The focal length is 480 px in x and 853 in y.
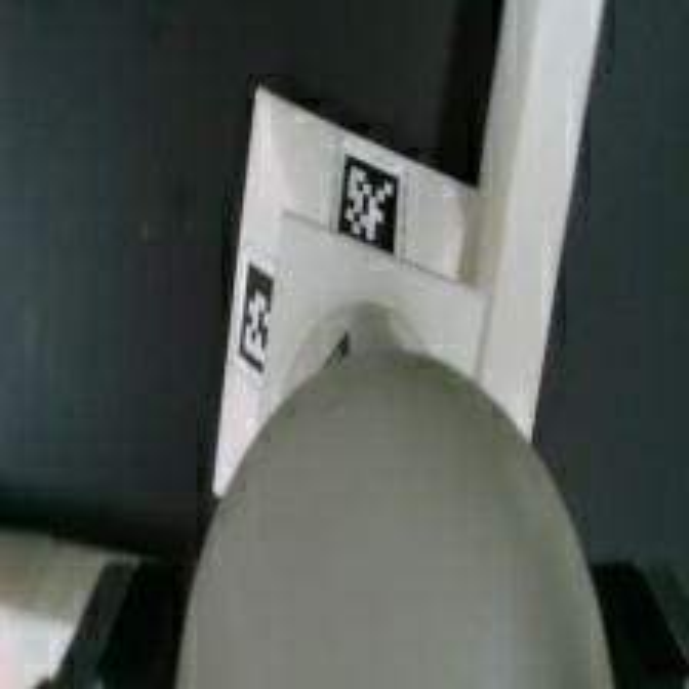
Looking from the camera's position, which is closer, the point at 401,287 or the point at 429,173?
the point at 401,287

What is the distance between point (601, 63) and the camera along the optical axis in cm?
18.9

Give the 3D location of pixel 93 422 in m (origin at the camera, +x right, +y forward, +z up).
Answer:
(-0.099, 0.188, -0.018)

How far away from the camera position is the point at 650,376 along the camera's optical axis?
0.209 m

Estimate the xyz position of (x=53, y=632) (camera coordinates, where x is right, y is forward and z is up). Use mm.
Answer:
(-101, 167, -57)

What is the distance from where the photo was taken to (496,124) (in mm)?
179

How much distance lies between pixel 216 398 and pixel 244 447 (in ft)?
0.058

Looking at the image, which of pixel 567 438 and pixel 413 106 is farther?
pixel 567 438

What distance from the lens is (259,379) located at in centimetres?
17.8

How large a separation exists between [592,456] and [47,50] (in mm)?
231

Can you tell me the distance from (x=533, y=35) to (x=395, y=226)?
0.185 feet

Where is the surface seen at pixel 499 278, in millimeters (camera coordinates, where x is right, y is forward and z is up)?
(50, 163, 11)

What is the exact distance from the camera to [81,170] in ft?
0.576

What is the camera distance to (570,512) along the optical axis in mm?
214

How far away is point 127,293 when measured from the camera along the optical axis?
18.3 centimetres

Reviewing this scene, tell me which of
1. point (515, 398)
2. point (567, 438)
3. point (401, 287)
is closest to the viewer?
point (401, 287)

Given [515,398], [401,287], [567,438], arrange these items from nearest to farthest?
1. [401,287]
2. [515,398]
3. [567,438]

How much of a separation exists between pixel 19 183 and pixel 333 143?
0.112 meters

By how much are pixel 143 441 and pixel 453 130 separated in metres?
0.139

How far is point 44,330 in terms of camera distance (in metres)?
0.182

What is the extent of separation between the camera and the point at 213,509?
0.649 ft

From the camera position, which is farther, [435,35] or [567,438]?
[567,438]

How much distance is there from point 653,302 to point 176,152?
195 mm
